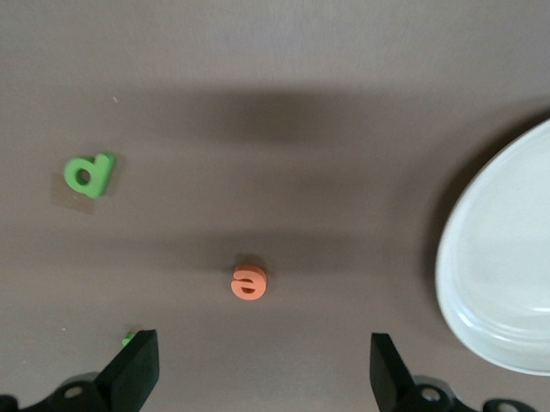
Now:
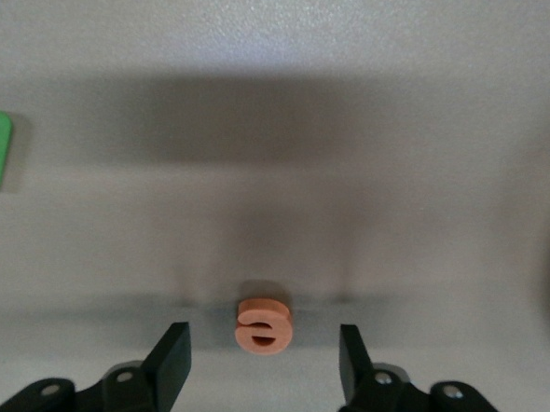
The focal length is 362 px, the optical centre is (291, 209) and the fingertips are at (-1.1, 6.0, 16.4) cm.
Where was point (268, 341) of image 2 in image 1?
[251, 291]
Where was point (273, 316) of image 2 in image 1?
[255, 275]
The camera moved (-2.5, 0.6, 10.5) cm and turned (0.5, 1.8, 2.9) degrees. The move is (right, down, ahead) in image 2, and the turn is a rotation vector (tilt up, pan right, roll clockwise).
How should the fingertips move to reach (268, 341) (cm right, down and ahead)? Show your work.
Match in image 1: (251, 291)
Lens distortion: small
Without the rotation = (251, 291) rotated by (-0.5, -1.8, -2.9) degrees = (244, 297)
Parallax in y = 297 − 341 = -44 px
Pixels from centre = 297 − 209 = 88 px
Depth = (focal length × move down − pixels from centre × move ahead) / parallax = (362 × 0.6 − 88 × 10.5) / (-44) = (217.2 − 924) / (-44) = -706.8 / (-44) = 16.1 cm
Right of the camera = (x − centre x) × depth / focal length = (268 − 291) × 16.1 / 362 = -1.0 cm
Down from the camera = (y − centre y) × depth / focal length = (341 − 209) × 16.1 / 362 = 5.9 cm
Offset = (right, down, depth) − fingertips = (-1.0, 5.9, 16.1) − (-1.1, 6.0, 16.4) = (0.1, -0.1, -0.3) cm
Between the fingers? yes
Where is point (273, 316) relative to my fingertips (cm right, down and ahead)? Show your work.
Match in image 1: (255, 275)
Lens distortion: small
Without the rotation = (255, 275) rotated by (-0.5, -1.8, -2.9) degrees = (247, 281)
Parallax in y = 281 − 316 = -35 px
Pixels from centre = 281 − 209 = 72 px
Depth = (focal length × move down − pixels from centre × move ahead) / parallax = (362 × 0.6 − 72 × 10.5) / (-35) = (217.2 − 756) / (-35) = -538.8 / (-35) = 15.4 cm
Right of the camera = (x − centre x) × depth / focal length = (273 − 291) × 15.4 / 362 = -0.8 cm
Down from the camera = (y − centre y) × depth / focal length = (316 − 209) × 15.4 / 362 = 4.6 cm
Offset = (right, down, depth) − fingertips = (-0.8, 4.6, 15.4) − (-1.1, 6.0, 16.4) = (0.3, -1.4, -1.0) cm
Between the fingers? maybe
